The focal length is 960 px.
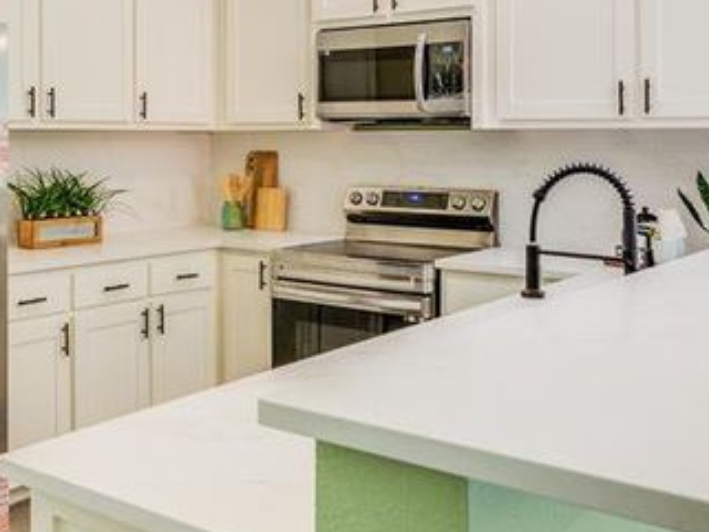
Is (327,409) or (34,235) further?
(34,235)

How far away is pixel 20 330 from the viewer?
332 centimetres

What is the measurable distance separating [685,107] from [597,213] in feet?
2.13

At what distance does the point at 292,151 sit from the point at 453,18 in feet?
4.11

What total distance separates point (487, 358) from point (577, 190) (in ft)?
9.25

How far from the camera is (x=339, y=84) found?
3.94 metres

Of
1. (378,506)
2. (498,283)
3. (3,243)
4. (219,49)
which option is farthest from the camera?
(219,49)

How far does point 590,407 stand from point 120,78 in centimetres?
333

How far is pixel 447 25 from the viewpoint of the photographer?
3.67 m

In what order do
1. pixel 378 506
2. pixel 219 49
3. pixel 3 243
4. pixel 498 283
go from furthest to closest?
pixel 219 49, pixel 498 283, pixel 3 243, pixel 378 506

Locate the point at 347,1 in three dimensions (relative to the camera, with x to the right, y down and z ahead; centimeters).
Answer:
(-3, -111, 389)

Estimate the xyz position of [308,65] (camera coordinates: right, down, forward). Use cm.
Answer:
(-21, -89, 415)

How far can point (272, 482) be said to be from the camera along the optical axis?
1.30 m

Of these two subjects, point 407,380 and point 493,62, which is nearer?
point 407,380

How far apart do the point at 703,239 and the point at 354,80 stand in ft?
4.66

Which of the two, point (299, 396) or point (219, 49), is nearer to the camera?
point (299, 396)

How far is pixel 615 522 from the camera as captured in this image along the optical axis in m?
1.27

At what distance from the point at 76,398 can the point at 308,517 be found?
8.42 feet

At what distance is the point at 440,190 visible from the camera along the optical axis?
417 centimetres

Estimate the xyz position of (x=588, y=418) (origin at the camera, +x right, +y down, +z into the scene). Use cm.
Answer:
(21, 13, 96)

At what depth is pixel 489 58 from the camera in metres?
3.67

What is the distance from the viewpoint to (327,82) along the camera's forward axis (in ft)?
13.0

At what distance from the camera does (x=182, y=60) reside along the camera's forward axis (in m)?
4.23
